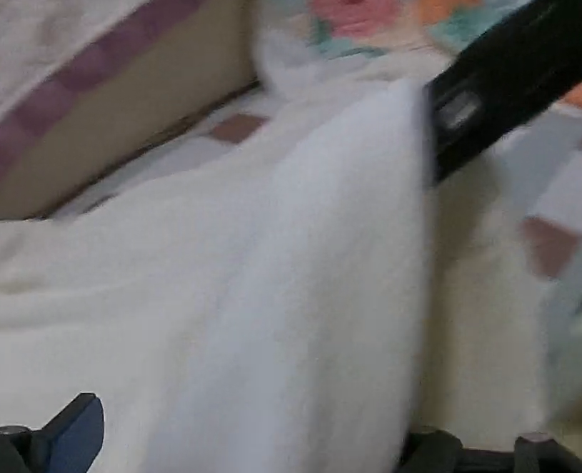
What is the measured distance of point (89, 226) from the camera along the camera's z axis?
0.508 meters

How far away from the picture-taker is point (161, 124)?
68.8 cm

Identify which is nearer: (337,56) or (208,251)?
(208,251)

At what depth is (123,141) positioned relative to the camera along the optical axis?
655 millimetres

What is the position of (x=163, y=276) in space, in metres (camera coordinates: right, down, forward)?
(-0.106, 0.033, 0.436)

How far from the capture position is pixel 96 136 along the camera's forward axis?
0.624 metres

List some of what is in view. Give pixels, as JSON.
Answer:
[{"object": "garment", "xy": [277, 282]}]

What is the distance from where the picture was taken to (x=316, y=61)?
0.713 m

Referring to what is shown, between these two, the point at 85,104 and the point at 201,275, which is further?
the point at 85,104

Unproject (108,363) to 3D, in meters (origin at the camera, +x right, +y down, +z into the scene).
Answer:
(-0.133, 0.093, 0.368)

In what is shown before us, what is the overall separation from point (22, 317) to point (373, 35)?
2.053 ft

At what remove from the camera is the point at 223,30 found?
70.8cm

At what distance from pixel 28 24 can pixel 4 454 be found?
1.880 feet

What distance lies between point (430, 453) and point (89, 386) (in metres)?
0.320

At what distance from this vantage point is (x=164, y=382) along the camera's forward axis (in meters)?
0.344

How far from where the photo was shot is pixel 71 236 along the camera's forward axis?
491mm

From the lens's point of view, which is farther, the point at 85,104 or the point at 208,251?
the point at 85,104

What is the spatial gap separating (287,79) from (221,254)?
13.09 inches
